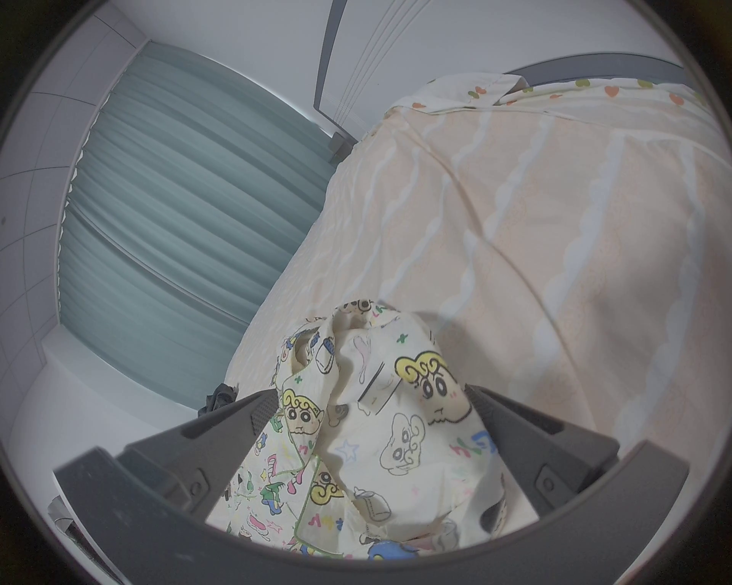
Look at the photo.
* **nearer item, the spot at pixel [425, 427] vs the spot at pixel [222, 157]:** The spot at pixel [425, 427]
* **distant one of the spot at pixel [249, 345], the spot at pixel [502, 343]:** The spot at pixel [249, 345]
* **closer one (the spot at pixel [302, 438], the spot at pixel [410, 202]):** The spot at pixel [302, 438]
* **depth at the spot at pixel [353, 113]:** 72.7 cm
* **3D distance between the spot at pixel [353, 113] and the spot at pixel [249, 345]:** 125.2 cm
